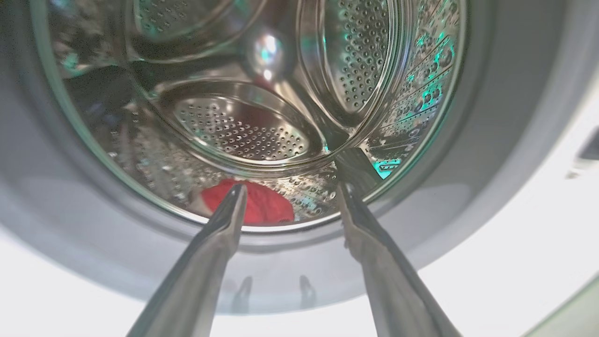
Q1. What is the distance between the washing machine located at <515, 271> and the surface at <81, 190>, measured point to point?
A1. Approx. 36.3 centimetres

Q2. Judging from the image, how far is the surface at <57, 92> from the surface at <476, 94>?
A2. Approx. 29.0 centimetres

Q3. Identify the one closer to the camera: the surface at <76, 249> or the surface at <84, 175>.
A3. The surface at <76, 249>

